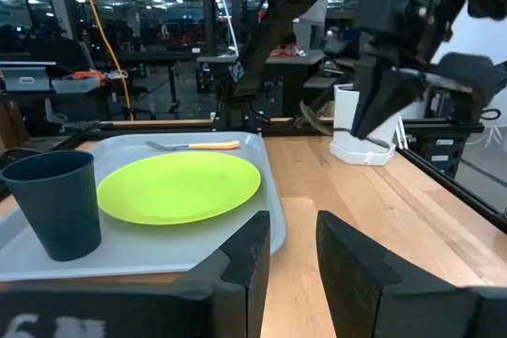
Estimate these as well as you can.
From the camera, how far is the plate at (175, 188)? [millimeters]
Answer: It's about 489 mm away.
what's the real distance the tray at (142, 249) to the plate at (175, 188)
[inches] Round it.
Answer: Somewhere around 6 in.
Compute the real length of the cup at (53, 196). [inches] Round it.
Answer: It comes to about 5 in.
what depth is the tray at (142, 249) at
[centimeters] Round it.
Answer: The depth is 35 cm.
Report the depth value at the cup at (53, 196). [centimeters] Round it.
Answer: Its depth is about 29 cm.
